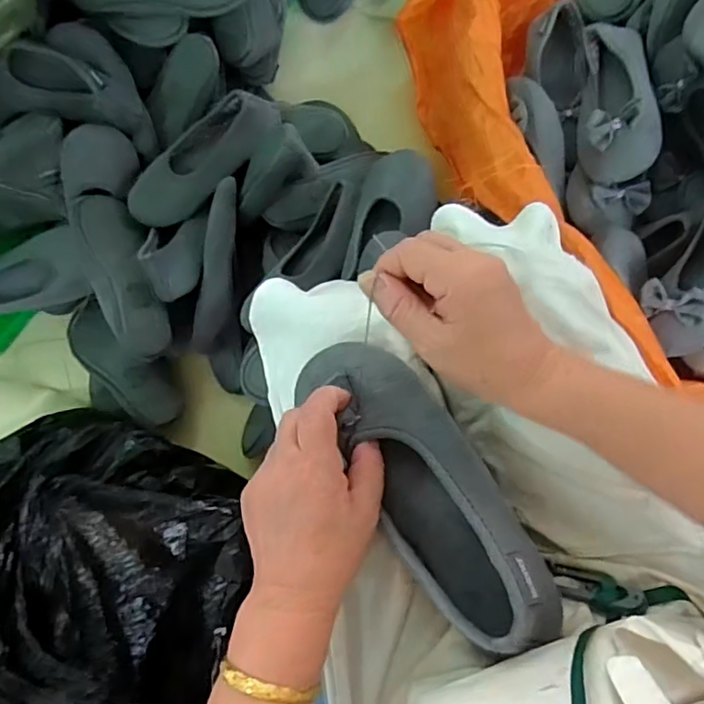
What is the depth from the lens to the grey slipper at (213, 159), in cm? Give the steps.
Opposite edges: (138, 222), (263, 99)
Actual size across the line of sight ~ 24.2 cm
Size in the image = sqrt((263 - 138)**2 + (222 - 99)**2) = 175 px
Focal length ~ 550 px
Distance = focal length * actual size / size in the image = 550 * 24.2 / 175 = 76.1 cm
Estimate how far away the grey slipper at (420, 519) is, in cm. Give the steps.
Opposite edges: (330, 346), (535, 648)
Actual size across the line of sight ~ 24.0 cm
Size in the image = sqrt((535 - 330)**2 + (648 - 346)**2) = 365 px
Distance = focal length * actual size / size in the image = 550 * 24.0 / 365 = 36.2 cm
